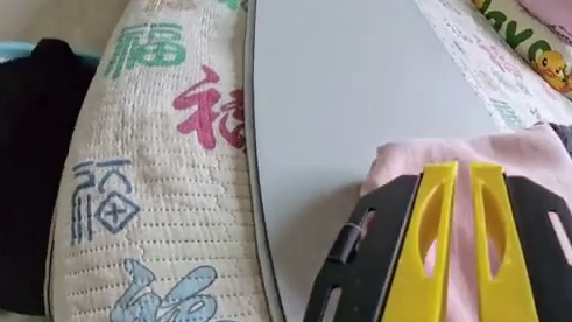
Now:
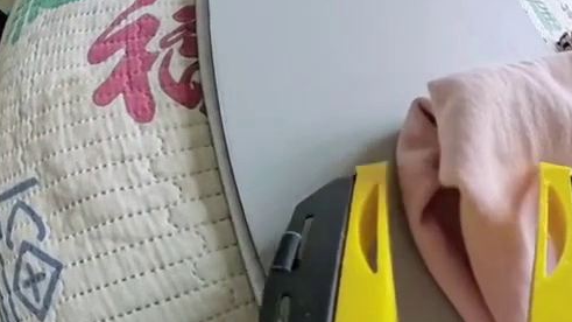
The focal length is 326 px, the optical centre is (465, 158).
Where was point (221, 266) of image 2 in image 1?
[242, 234]
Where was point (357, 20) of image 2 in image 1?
[346, 113]
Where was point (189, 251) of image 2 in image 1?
[224, 220]
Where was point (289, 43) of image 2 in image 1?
[301, 121]
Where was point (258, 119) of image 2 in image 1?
[278, 159]
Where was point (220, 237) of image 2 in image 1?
[245, 219]
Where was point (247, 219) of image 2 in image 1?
[264, 208]
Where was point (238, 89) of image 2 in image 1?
[268, 141]
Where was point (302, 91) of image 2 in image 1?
[306, 149]
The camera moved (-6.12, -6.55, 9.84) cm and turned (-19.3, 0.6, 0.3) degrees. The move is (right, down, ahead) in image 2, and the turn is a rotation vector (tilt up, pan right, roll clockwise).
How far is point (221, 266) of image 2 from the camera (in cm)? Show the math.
Match in image 1: (242, 234)
Lens distortion: too large to triangulate
Depth by eye ≈ 12.3 cm
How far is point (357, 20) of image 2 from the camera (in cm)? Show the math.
Match in image 1: (346, 113)
Lens distortion: too large to triangulate
Depth by eye ≈ 23.0 cm
